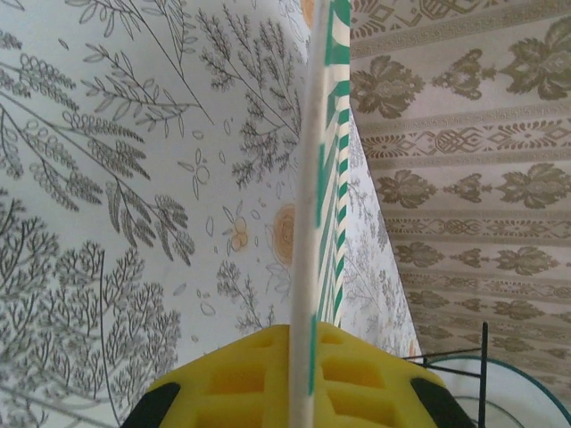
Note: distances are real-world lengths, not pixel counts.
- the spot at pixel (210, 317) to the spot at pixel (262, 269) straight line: 47 millimetres
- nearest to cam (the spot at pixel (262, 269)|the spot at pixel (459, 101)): the spot at pixel (262, 269)
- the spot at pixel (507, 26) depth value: 266 millimetres
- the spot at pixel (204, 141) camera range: 157 millimetres
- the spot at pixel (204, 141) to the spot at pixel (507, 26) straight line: 259 millimetres
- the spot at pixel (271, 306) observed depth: 210 millimetres
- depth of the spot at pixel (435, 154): 379 millimetres
